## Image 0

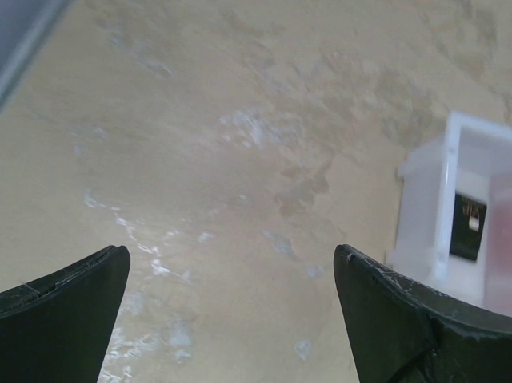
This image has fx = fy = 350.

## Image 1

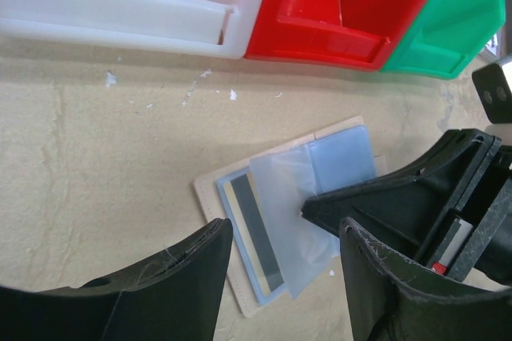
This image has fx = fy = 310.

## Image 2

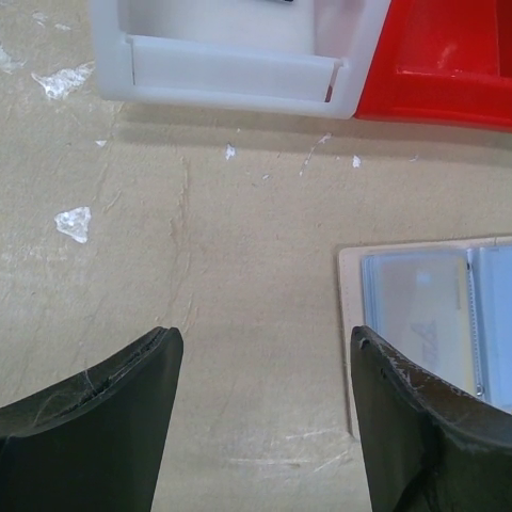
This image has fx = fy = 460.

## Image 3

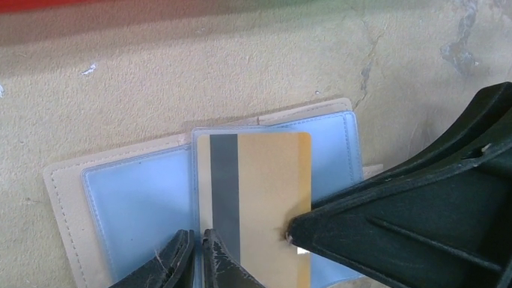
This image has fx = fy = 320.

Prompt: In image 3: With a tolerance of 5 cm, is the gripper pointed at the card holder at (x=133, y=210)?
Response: Yes

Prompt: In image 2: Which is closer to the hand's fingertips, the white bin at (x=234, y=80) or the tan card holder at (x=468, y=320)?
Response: The white bin

